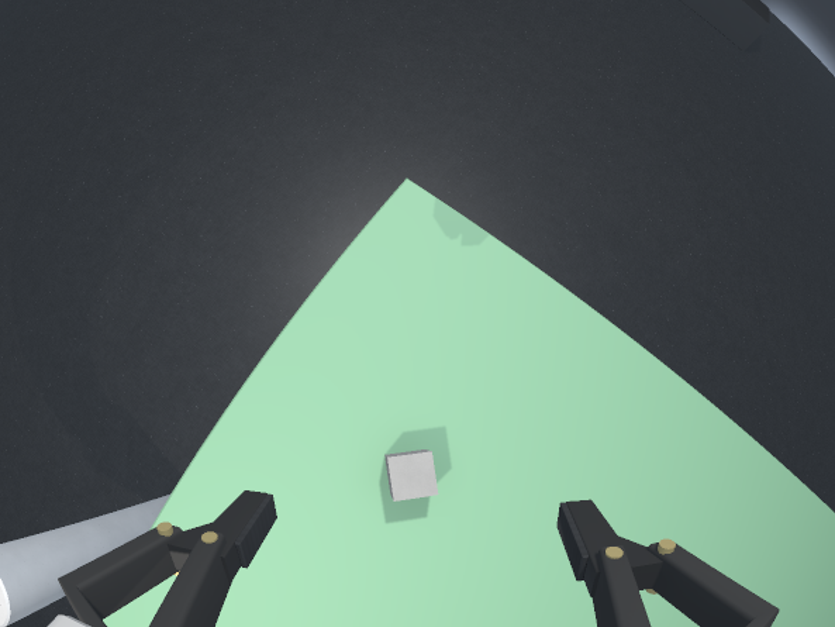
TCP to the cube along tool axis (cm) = 20
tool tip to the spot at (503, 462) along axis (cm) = 25
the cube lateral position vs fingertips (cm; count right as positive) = -2
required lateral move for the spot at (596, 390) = right
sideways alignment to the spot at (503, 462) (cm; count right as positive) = 6
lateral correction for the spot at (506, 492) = right
